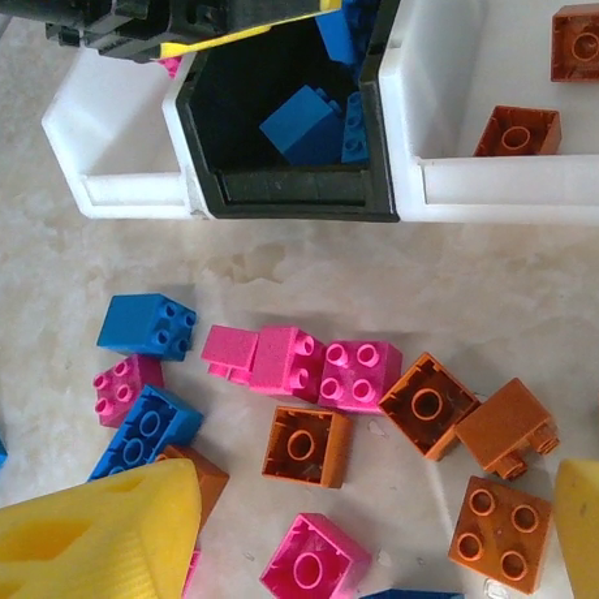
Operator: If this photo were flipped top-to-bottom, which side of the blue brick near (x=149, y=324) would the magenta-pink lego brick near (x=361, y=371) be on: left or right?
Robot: Right.
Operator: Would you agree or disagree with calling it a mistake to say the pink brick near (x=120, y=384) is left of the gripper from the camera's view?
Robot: Disagree.
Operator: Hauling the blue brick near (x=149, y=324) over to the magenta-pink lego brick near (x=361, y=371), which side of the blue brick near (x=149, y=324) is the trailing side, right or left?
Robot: Left.
